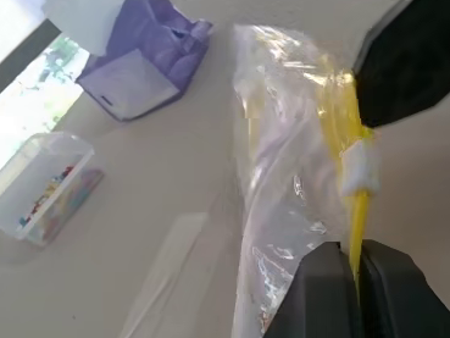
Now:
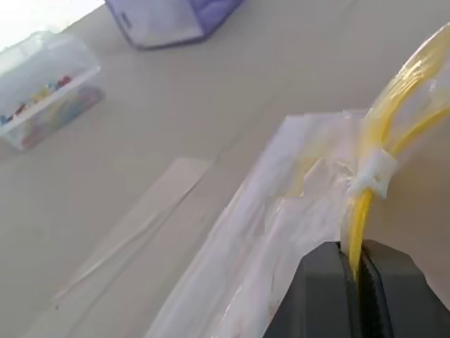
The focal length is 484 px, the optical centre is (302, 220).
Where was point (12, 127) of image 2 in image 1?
[32, 227]
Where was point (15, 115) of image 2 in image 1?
[32, 215]
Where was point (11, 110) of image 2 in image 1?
[28, 211]
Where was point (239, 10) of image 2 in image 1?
[205, 59]
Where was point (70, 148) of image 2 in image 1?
[85, 231]
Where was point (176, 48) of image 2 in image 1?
[157, 111]
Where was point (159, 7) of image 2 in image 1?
[131, 80]
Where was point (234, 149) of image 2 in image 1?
[226, 192]
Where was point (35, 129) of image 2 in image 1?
[52, 223]
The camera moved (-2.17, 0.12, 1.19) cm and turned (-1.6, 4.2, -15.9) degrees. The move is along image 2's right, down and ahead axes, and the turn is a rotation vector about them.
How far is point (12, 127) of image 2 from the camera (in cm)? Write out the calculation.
Same point in image 1: (32, 227)
Lens distortion: small
With the camera's turn undone = (32, 227) rotated by (1.6, -4.2, 15.9) degrees = (-6, 131)
Shift in x = -6 - 12 = -18 px
Pixels from centre = -6 - 302 = -308 px
Depth = (focal length × move right - pixels from centre × move ahead) / shift = (484 × (-2.17) - (-308) × 1.19) / (-18) = (-1050.28 - (-366.52)) / (-18) = -683.76 / (-18) = 38.0 cm
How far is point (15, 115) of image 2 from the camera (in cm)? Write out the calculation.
Same point in image 1: (32, 215)
Lens distortion: small
With the camera's turn undone = (32, 215) rotated by (1.6, -4.2, 15.9) degrees = (-3, 119)
Shift in x = -3 - 15 = -18 px
Pixels from centre = -3 - 302 = -305 px
Depth = (focal length × move right - pixels from centre × move ahead) / shift = (484 × (-2.17) - (-305) × 1.19) / (-18) = (-1050.28 - (-362.95)) / (-18) = -687.33 / (-18) = 38.2 cm
